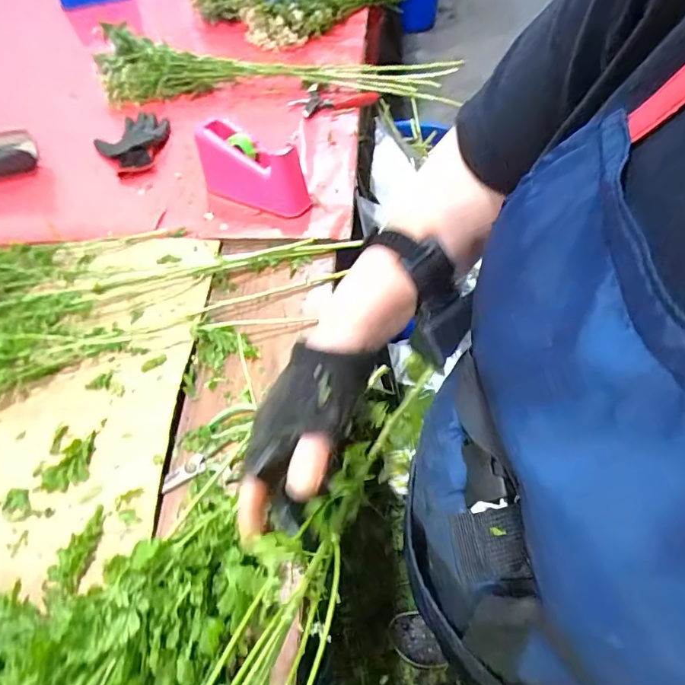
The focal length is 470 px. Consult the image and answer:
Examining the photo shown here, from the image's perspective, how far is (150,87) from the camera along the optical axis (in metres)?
1.12

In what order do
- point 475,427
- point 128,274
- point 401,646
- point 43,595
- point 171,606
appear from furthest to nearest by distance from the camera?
point 401,646
point 128,274
point 43,595
point 171,606
point 475,427

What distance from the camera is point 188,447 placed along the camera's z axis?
0.58 metres

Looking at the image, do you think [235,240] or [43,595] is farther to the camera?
[235,240]

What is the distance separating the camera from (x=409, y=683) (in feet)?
3.28

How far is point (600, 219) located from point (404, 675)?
3.815ft

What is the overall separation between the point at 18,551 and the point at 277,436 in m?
0.41

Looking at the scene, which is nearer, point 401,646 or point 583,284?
point 583,284

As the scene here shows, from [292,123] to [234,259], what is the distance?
52.8cm

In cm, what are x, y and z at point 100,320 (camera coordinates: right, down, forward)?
(-36.3, -3.1, 72.2)

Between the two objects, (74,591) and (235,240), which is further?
(235,240)

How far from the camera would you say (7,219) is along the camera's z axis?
978 millimetres

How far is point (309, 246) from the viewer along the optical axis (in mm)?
773

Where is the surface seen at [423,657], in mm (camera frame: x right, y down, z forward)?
(188, 727, 1028)

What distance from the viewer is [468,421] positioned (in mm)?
278

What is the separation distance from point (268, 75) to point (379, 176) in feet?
1.09

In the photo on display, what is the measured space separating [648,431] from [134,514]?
0.53 meters

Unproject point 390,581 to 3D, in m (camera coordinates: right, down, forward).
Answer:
(0.120, 0.585, 1.105)

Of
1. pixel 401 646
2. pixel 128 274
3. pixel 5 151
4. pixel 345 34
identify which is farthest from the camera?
pixel 345 34

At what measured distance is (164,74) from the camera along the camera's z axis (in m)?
1.10

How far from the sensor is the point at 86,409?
618mm

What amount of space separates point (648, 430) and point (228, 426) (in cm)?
51.5

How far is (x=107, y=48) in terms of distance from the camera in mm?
1158
